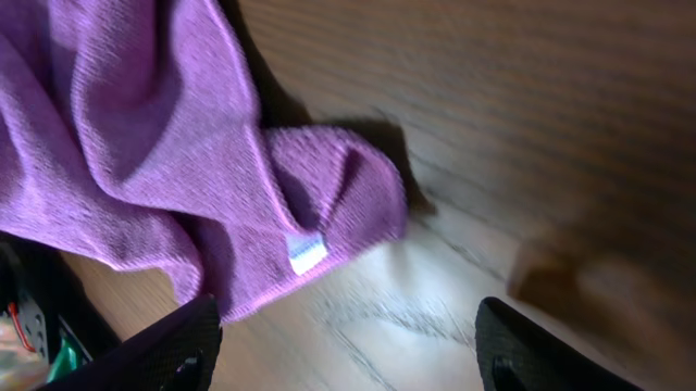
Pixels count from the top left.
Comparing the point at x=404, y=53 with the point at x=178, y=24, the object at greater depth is the point at x=178, y=24.
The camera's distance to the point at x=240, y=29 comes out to 14.3 centimetres.
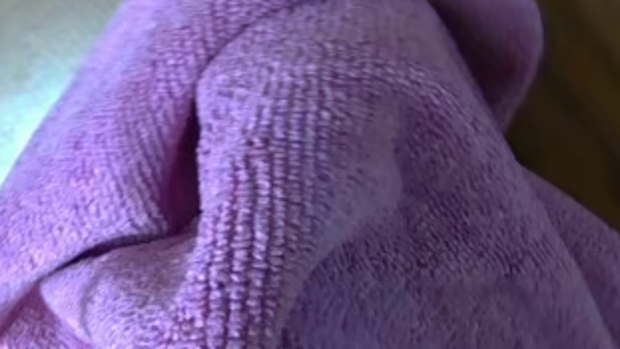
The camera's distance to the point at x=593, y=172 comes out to 19.1 centimetres.
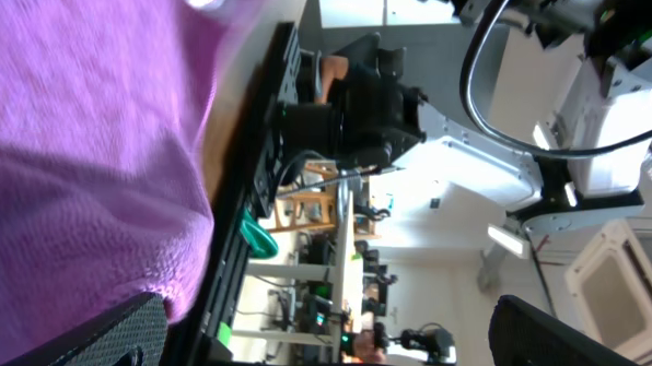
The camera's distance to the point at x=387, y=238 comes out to 511.6 centimetres.
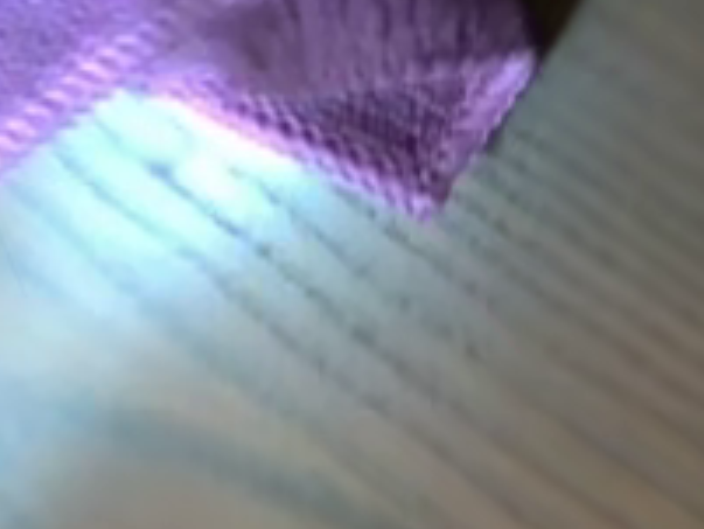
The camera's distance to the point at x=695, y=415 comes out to 13.8 centimetres.
